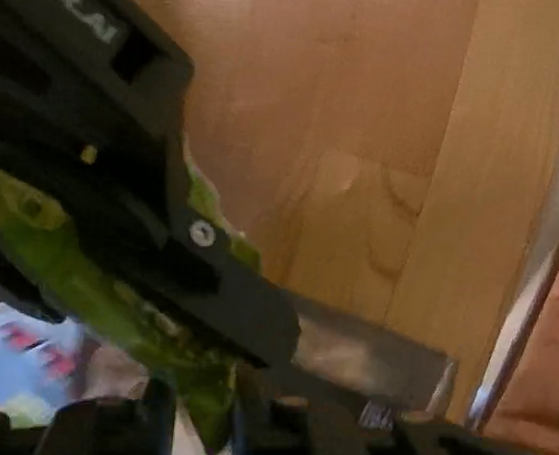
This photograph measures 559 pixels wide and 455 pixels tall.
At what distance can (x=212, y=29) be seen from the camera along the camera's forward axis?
0.46 m

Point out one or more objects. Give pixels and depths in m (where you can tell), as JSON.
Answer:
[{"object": "packet", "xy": [92, 279]}, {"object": "brown chair", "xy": [543, 332], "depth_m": 0.407}, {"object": "wooden panel", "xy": [329, 3], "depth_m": 0.424}]

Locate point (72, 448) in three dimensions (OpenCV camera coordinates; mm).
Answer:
(-29, 32, 74)

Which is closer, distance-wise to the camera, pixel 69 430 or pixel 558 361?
pixel 69 430

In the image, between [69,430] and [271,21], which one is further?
[271,21]

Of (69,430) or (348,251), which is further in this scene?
(348,251)

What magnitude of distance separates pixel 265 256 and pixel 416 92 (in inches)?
7.10

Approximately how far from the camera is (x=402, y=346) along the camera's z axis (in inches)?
14.26

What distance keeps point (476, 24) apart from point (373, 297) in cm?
22.6

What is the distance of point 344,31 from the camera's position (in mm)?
422

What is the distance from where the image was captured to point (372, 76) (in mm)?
421

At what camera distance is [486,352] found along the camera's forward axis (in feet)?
1.42

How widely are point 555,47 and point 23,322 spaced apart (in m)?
0.45

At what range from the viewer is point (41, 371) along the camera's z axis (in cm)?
32.7

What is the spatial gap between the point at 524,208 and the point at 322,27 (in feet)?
0.68

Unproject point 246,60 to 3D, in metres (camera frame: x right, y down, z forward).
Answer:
(-0.025, -0.135, 0.450)

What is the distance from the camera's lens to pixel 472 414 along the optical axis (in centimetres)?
43.7

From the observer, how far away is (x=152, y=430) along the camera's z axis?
0.296 ft
